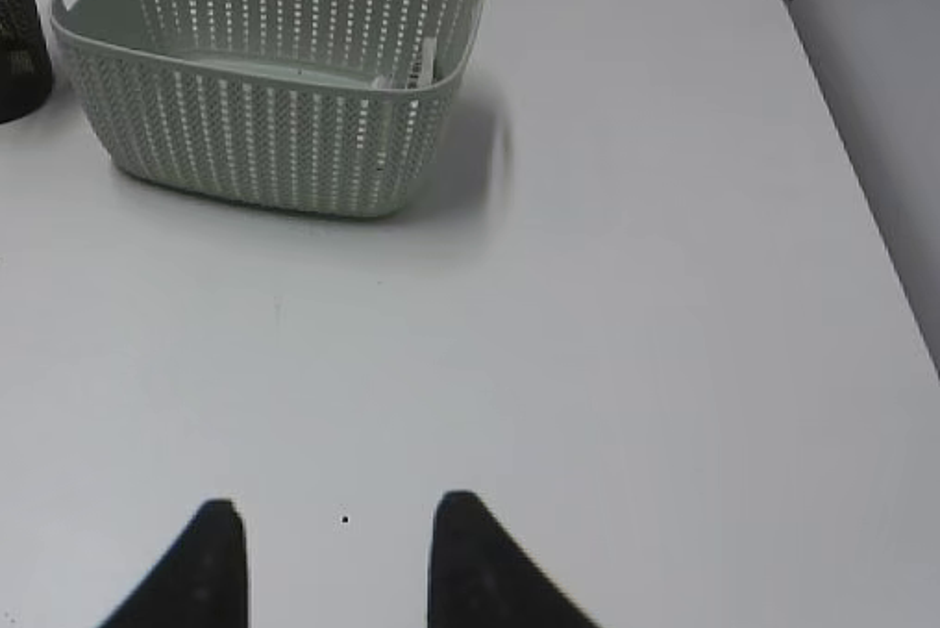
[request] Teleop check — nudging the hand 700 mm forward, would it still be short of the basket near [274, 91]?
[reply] No
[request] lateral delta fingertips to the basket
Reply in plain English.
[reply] Maybe 24 mm to the left.
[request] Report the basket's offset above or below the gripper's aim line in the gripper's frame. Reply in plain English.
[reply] Looks like 23 mm up.
